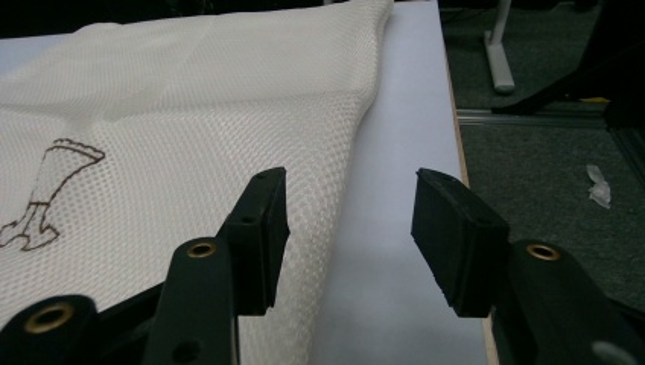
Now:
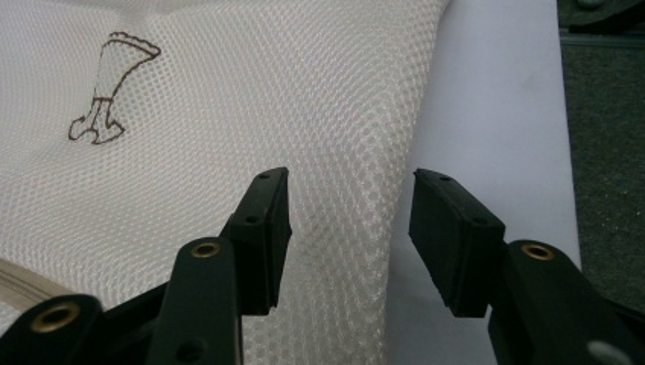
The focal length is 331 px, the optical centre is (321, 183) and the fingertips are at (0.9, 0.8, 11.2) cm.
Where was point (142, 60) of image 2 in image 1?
[84, 164]
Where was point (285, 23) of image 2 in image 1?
[226, 128]
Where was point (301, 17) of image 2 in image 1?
[241, 124]
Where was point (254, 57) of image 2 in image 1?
[198, 158]
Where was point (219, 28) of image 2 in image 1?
[166, 133]
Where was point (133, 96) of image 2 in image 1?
[72, 200]
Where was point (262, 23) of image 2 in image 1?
[206, 128]
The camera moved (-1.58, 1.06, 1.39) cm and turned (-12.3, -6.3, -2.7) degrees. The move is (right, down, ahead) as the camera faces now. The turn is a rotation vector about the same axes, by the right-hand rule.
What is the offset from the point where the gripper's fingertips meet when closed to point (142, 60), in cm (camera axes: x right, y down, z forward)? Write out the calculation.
Same point in image 1: (84, 164)
Lens distortion: small, but the point shifts too little to triangulate reliably
Depth by eye ~ 20.4 cm
Right of the camera = (x - centre x) * depth / focal length = (142 - 321) * 20.4 / 331 = -11.0 cm
Down from the camera = (y - centre y) * depth / focal length = (60 - 183) * 20.4 / 331 = -7.6 cm
Offset = (right, down, depth) - fingertips = (-11.0, -7.6, 20.4) - (0.9, 0.8, 11.2) = (-11.9, -8.4, 9.2) cm
Between the fingers? no
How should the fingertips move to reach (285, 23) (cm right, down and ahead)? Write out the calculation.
Same point in image 1: (226, 128)
Lens distortion: small
With the camera's turn undone = (226, 128) rotated by (12.3, 6.3, 2.7) degrees = (264, 50)
Disparity in y = 50 - 23 = 27 px
Pixels from centre = 50 - 183 = -133 px
Depth = (focal length * move down - pixels from centre * move ahead) / disparity = (331 * 1.06 - (-133) * 1.39) / 27 = (350.86 - (-184.87)) / 27 = 535.73 / 27 = 19.8 cm
Right of the camera = (x - centre x) * depth / focal length = (285 - 321) * 19.8 / 331 = -2.2 cm
Down from the camera = (y - centre y) * depth / focal length = (23 - 183) * 19.8 / 331 = -9.6 cm
Offset = (right, down, depth) - fingertips = (-2.2, -9.6, 19.8) - (0.9, 0.8, 11.2) = (-3.1, -10.4, 8.6) cm
Between the fingers? no
